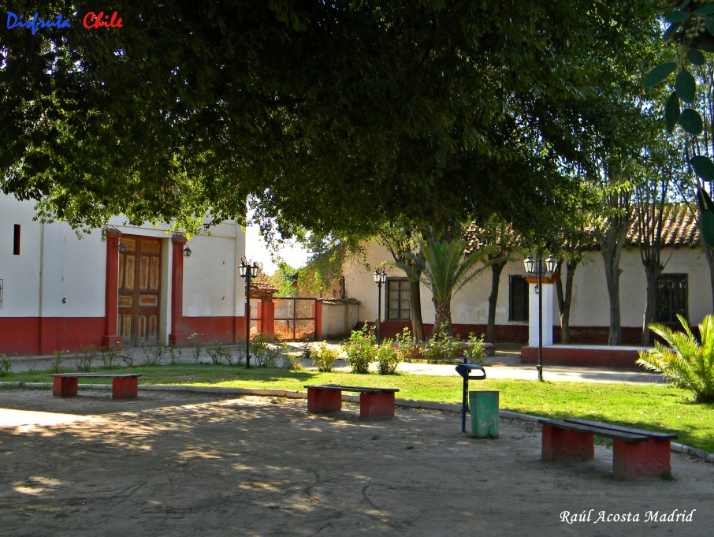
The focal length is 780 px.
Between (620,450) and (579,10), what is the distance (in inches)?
169

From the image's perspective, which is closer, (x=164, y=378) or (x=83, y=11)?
(x=83, y=11)

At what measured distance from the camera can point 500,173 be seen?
9.44m

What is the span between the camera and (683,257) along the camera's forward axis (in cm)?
2767

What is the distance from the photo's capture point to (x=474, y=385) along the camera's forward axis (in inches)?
573

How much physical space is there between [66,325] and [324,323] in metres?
13.9

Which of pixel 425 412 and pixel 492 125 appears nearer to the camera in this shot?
pixel 492 125

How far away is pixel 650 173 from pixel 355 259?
18.2 metres

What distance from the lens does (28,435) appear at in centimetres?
862

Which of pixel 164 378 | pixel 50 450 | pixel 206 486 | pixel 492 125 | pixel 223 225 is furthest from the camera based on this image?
pixel 223 225

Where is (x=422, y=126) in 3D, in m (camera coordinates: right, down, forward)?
(0.64, -1.37, 7.55)

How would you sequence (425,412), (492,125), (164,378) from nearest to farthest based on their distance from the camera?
(492,125) → (425,412) → (164,378)

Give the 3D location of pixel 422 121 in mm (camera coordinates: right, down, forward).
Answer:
(629, -1401, 7472)

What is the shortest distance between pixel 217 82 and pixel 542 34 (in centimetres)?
321

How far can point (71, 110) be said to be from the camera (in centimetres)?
823

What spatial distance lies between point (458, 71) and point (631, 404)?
6593 millimetres

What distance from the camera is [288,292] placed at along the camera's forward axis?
2133 inches

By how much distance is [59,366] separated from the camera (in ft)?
58.2

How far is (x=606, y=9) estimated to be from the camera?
7.76 metres

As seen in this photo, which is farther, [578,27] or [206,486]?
[578,27]

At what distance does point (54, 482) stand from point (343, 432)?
3600mm

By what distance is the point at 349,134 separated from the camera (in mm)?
8134

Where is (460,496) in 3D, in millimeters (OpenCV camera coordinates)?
(791, 1739, 5953)
